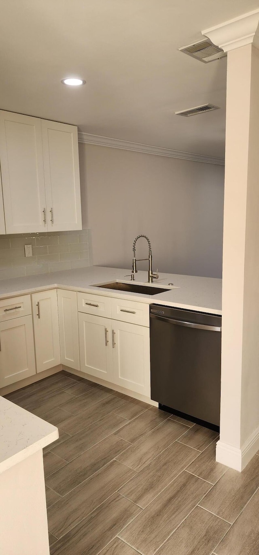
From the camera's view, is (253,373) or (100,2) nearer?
(100,2)

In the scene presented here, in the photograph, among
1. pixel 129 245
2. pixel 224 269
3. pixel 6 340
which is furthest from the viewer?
pixel 129 245

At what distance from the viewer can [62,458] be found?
2316 millimetres

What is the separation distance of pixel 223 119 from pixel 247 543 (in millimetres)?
3276

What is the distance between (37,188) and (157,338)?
1.67 metres

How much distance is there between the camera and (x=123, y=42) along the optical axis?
1.96m

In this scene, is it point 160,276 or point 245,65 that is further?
point 160,276

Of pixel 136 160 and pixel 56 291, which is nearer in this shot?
pixel 56 291

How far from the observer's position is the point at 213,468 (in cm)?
218

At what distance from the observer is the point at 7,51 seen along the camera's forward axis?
202 centimetres

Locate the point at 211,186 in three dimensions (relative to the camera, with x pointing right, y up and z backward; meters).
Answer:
(1.32, 1.45, -6.13)

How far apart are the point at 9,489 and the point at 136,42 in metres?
2.03

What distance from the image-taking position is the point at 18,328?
10.1ft

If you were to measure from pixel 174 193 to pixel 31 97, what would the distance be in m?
2.95

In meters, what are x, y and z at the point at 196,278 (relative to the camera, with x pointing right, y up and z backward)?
(0.59, -0.01, -3.36)

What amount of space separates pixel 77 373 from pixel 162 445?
1297 mm

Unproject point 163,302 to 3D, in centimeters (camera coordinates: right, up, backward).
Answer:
(23, -17, -259)

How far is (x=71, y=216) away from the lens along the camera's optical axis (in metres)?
3.63

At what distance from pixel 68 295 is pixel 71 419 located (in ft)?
3.37

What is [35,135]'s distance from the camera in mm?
3223

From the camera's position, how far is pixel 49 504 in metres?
1.96

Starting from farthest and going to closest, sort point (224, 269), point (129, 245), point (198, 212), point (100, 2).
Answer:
point (198, 212) > point (129, 245) > point (224, 269) > point (100, 2)

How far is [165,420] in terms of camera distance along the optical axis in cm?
269
